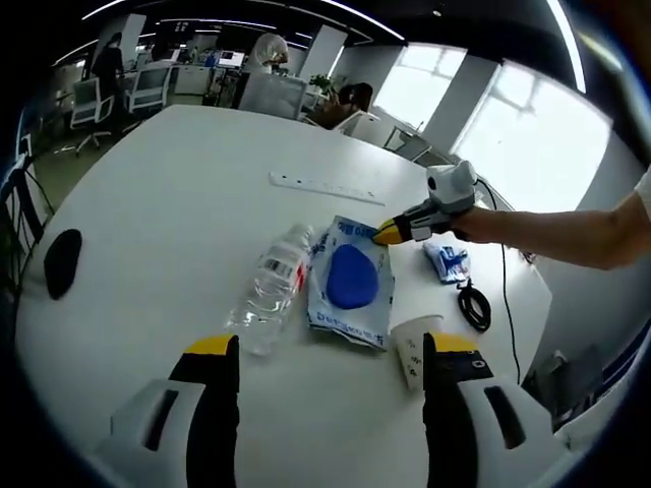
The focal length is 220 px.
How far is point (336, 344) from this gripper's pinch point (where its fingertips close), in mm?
123

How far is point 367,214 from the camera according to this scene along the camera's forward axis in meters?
0.469

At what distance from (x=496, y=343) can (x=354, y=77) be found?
6055mm

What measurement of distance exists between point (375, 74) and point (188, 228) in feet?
17.347

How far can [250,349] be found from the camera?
0.606 feet

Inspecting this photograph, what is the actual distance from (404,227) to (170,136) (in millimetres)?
612

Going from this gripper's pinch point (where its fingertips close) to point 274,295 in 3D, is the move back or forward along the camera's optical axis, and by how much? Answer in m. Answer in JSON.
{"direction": "forward", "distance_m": 0.062}

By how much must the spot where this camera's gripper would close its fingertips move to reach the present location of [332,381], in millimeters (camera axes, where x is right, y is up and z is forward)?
(4, -96, 68)

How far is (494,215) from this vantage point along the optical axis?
11.25 inches

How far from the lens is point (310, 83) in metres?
2.844

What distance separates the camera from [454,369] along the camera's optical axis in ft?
0.231

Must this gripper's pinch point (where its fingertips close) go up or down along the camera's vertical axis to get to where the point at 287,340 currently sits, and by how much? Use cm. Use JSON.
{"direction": "down", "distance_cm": 5.4}

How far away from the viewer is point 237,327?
0.184 metres

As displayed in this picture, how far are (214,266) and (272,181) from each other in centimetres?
23.9

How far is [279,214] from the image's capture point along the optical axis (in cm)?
35.2

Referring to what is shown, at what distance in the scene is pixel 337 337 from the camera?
235mm

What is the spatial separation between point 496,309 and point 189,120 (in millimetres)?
1083

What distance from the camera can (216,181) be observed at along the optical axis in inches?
13.67

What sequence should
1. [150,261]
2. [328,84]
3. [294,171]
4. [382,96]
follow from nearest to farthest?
[150,261] < [294,171] < [328,84] < [382,96]

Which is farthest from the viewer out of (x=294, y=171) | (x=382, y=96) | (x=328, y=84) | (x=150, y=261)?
(x=382, y=96)

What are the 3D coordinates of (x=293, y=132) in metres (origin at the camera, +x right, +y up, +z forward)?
(-0.140, 0.409, 0.715)

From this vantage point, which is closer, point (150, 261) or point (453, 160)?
point (150, 261)

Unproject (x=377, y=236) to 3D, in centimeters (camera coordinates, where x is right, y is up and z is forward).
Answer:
(7.8, 1.0, 35.3)

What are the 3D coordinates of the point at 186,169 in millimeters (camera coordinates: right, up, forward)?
(-287, 145, 337)

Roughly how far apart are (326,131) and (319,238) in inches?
29.68
